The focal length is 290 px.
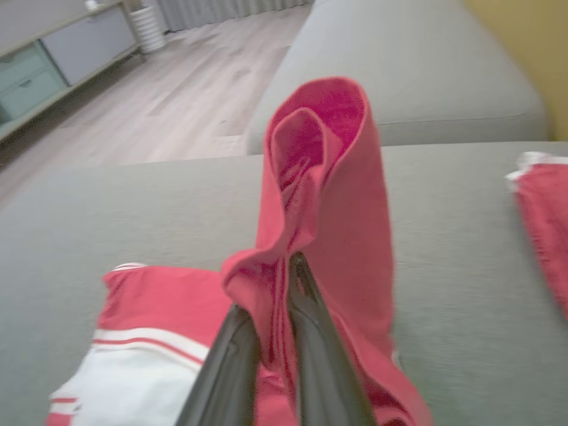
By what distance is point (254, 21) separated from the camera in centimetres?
305.5

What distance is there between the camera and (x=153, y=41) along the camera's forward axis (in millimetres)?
2919

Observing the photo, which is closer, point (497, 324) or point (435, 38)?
point (497, 324)

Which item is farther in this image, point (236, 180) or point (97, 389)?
point (236, 180)

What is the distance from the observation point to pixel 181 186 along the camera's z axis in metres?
0.42

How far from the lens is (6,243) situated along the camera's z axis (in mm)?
420

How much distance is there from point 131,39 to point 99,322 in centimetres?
303.9

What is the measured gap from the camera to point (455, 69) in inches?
22.49

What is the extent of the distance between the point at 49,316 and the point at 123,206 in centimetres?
17.1

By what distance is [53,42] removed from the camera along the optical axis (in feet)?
6.25

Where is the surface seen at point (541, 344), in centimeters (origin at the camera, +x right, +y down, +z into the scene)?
(18.0, 9.1, 19.4)

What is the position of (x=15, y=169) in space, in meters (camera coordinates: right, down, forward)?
(-1.538, -0.253, 1.599)

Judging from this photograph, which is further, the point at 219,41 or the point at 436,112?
the point at 219,41

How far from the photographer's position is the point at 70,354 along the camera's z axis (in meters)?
0.26

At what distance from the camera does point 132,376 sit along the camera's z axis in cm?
21.4

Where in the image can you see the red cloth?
[322, 177]

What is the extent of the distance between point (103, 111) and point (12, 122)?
0.52 metres

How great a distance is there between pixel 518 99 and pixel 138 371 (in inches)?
25.91
